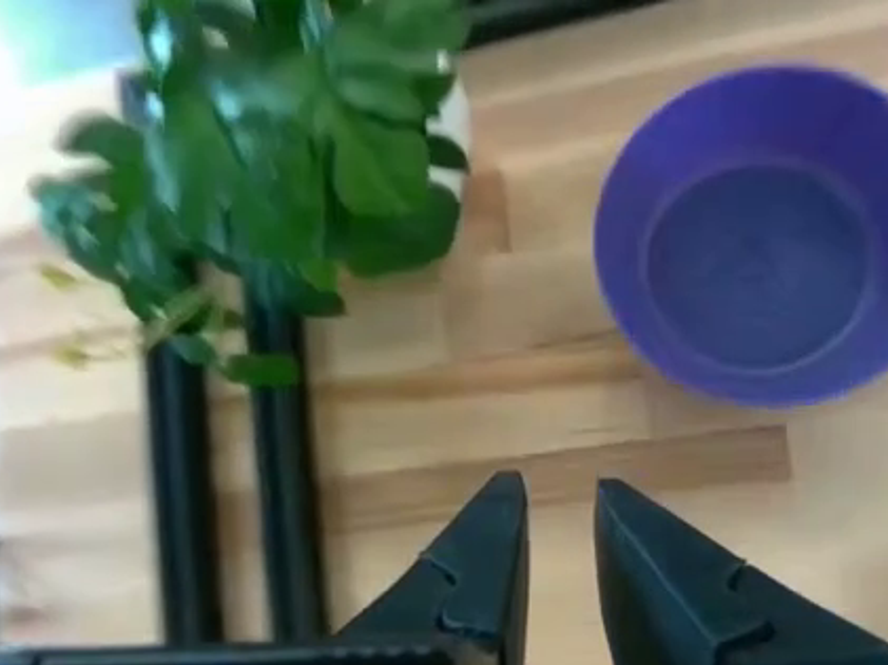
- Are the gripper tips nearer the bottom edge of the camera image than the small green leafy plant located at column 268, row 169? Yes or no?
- yes
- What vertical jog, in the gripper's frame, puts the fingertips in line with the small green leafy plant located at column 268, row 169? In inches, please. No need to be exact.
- up by 2 inches
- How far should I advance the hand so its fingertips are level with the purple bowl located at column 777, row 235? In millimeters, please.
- 177 millimeters
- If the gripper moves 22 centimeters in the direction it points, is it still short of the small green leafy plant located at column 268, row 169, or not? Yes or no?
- no
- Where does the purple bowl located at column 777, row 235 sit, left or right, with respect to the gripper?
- right
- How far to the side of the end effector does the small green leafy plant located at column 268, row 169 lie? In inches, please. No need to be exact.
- left by 3 inches
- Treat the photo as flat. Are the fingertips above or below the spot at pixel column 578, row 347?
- below
